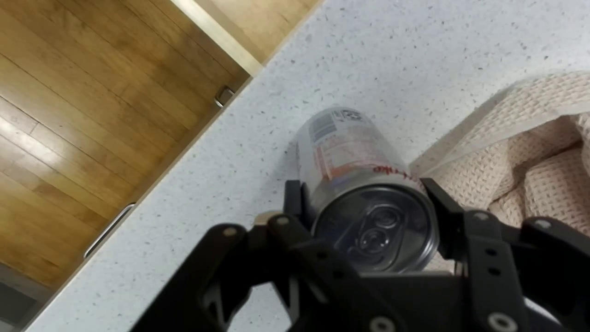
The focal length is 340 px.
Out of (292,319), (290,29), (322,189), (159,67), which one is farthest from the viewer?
(159,67)

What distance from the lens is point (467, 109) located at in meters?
0.22

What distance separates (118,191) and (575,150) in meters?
1.20

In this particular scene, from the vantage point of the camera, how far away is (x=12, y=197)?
113.9 cm

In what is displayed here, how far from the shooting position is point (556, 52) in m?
0.21

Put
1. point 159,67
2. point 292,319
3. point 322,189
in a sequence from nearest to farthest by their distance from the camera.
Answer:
point 292,319 → point 322,189 → point 159,67

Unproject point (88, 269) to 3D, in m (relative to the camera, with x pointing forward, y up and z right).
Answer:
(0.240, -0.074, -0.148)

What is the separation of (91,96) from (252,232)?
109.3 cm

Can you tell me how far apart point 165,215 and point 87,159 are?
3.414 feet

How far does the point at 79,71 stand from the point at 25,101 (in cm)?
19.8

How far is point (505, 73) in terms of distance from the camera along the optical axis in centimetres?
21.5

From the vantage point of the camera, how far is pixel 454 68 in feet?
0.69

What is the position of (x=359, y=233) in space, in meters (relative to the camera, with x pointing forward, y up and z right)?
(0.134, -0.027, 0.025)

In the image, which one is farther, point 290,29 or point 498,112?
point 290,29

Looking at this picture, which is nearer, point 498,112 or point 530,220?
point 530,220

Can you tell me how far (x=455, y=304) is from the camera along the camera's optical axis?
87mm

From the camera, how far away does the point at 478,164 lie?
214 mm

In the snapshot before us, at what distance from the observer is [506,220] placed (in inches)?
9.30

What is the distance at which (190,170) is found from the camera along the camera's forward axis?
217 millimetres

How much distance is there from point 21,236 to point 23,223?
0.192 ft

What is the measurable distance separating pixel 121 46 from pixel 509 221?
1040 mm

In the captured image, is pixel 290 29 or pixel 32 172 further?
pixel 32 172

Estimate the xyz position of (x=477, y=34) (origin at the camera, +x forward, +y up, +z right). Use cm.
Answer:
(20.4, 7.9, 10.9)
